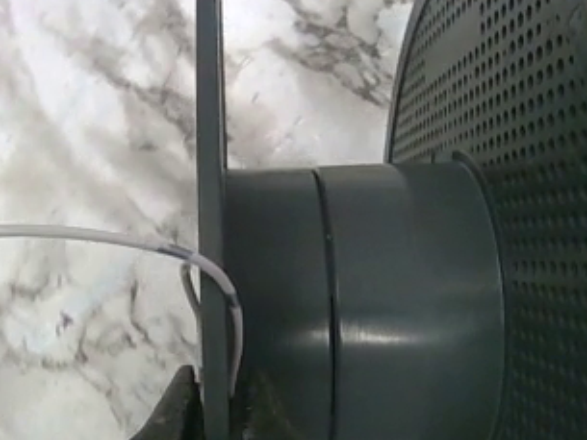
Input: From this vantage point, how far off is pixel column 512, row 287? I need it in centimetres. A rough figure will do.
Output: 16 centimetres or so.
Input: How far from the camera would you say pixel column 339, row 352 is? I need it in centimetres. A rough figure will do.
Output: Approximately 17 centimetres.
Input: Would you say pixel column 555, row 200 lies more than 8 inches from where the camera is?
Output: no
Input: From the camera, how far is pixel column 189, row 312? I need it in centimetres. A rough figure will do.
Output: The camera is 32 centimetres from pixel column 189, row 312.
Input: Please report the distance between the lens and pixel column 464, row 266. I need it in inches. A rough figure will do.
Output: Its depth is about 7 inches.
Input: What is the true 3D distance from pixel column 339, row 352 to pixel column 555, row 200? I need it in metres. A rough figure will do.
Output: Roughly 0.06 metres.
